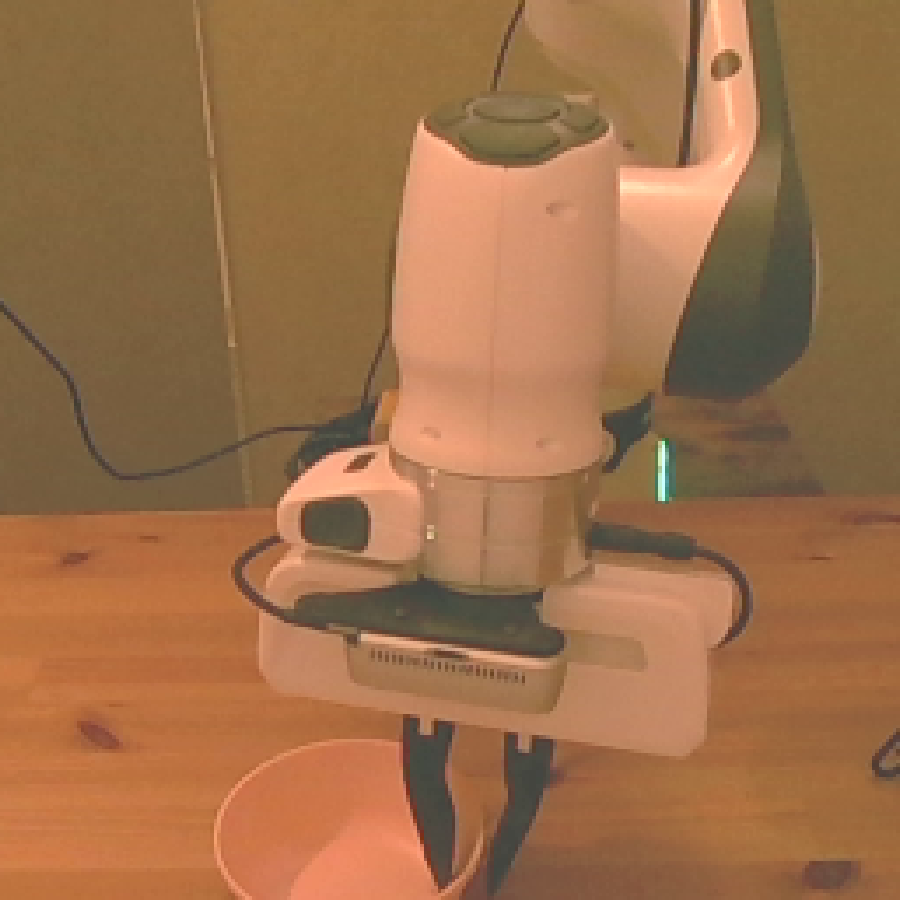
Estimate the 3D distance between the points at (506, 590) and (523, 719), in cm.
6.5
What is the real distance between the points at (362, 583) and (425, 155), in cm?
17.8
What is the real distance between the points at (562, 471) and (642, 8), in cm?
27.7
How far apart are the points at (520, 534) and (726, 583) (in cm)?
9.0
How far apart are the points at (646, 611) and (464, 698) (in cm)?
9.0
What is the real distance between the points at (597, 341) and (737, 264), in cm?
8.5
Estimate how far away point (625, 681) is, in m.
0.576
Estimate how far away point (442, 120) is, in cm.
50.9
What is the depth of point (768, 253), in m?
0.561
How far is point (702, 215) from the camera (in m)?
0.571
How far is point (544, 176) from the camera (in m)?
0.490
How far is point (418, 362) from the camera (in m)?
0.530
